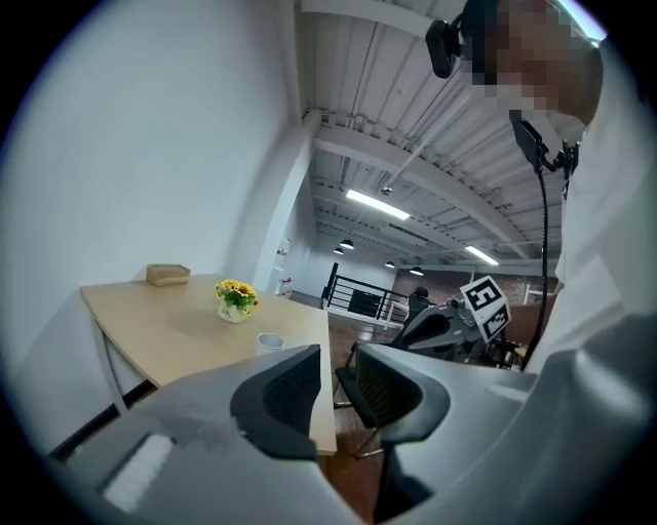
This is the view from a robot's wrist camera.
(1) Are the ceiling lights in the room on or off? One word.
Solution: On
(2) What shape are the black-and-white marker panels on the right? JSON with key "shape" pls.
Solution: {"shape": "square"}
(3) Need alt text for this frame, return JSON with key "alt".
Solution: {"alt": "Fisheye view past gripper jaws of a wooden table in a white-walled room, with a person at the right edge"}
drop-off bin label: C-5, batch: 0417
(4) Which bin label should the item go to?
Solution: It should go to bin C-5.
(5) What's the depth of the spot at pixel 275,373 in this frame? Answer in a sentence.
Solution: It's roughly 2.6 inches from the lens.
